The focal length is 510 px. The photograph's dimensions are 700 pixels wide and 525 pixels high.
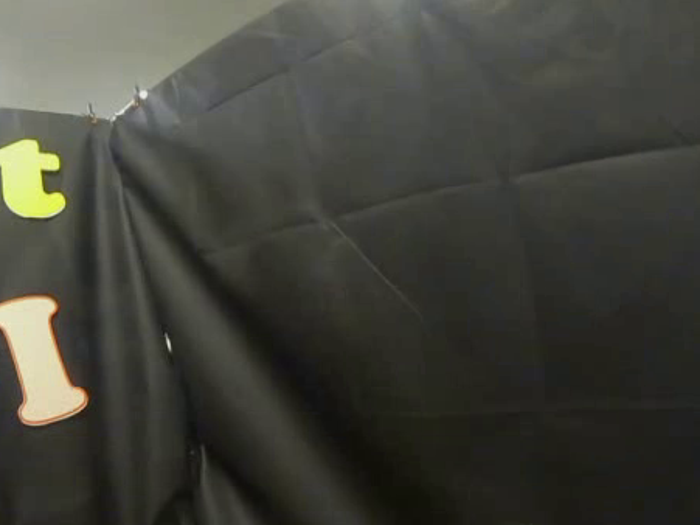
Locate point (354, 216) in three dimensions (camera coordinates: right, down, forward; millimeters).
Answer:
(10, -82, 783)

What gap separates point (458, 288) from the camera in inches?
27.01

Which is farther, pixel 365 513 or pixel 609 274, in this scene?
pixel 365 513

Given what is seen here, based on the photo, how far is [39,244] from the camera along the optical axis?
0.94m

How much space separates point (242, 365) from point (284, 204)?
356 millimetres

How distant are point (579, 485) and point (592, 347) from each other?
0.678 feet

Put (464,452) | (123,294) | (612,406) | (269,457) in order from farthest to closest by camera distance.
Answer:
(123,294) → (269,457) → (464,452) → (612,406)

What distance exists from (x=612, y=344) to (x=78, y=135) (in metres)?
1.31

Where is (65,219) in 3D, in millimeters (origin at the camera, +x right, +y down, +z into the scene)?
(-649, -146, 1031)

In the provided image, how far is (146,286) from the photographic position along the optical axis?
1059 mm

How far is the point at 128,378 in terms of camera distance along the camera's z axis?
37.18 inches

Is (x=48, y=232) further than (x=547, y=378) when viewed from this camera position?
Yes

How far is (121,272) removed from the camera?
1.06 meters

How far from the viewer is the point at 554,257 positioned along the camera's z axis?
2.023 feet

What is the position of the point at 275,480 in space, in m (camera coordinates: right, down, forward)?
(-0.125, 0.459, 0.832)

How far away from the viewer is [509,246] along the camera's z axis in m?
0.65

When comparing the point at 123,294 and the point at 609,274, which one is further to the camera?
the point at 123,294

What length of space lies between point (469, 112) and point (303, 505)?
2.612ft

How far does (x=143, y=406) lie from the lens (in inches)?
36.79

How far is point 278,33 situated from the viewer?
0.89 meters

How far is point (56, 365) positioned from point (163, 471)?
13.60 inches

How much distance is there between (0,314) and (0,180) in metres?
0.38

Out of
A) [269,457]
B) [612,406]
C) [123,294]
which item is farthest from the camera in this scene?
[123,294]
